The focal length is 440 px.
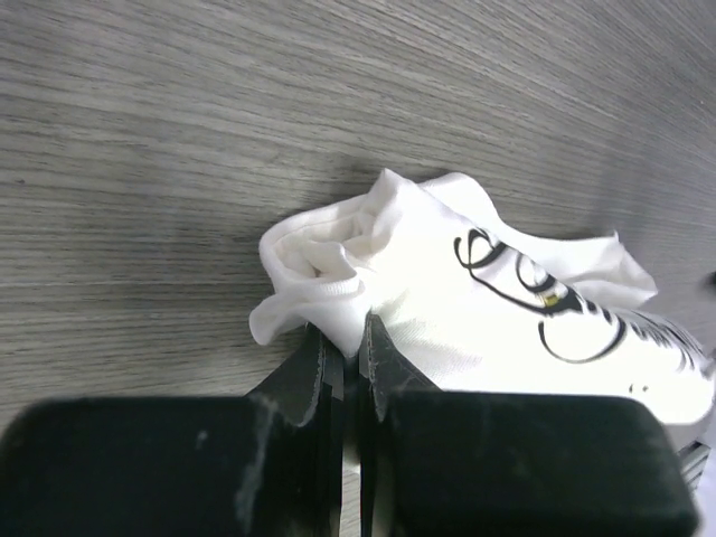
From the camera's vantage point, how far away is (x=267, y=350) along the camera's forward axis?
15.3 centimetres

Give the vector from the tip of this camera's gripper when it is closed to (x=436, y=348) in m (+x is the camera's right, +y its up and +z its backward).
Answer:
(0.031, -0.010, -0.008)

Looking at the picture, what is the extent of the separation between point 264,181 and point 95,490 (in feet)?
0.380

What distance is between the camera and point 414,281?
153mm

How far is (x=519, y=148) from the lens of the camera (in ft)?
0.680

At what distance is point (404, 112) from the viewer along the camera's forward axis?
6.38 inches

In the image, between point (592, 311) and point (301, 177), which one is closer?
point (301, 177)

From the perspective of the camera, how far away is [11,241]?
0.103m

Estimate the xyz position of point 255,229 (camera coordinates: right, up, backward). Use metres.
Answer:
(-0.033, 0.013, -0.139)

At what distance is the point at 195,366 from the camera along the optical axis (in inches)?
5.47

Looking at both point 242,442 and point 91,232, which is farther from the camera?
point 91,232

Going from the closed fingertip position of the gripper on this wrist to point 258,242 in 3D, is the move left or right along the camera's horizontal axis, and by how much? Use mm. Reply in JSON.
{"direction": "left", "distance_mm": 29}

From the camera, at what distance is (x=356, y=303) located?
0.124 metres

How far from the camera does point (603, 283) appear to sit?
0.261m

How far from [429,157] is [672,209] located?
0.895ft

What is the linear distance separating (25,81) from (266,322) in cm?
8.2

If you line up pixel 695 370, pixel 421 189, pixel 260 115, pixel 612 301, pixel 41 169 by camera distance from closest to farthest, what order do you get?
pixel 41 169, pixel 260 115, pixel 421 189, pixel 695 370, pixel 612 301

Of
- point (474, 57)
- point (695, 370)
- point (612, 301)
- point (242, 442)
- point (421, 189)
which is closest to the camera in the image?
point (242, 442)

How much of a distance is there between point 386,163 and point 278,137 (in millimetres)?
45

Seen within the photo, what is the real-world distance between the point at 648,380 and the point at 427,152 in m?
0.157

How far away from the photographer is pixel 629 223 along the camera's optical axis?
11.78 inches

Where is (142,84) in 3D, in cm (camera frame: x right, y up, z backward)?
(-5.5, 4.7, -11.1)

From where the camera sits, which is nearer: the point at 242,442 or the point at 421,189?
the point at 242,442

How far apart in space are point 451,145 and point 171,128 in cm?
10.9

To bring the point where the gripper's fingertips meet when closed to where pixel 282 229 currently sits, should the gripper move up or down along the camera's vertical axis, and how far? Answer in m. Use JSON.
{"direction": "up", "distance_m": 0.031}

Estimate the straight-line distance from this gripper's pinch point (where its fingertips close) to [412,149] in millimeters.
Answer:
72

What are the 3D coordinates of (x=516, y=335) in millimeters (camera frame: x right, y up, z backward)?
(62, -25, -173)
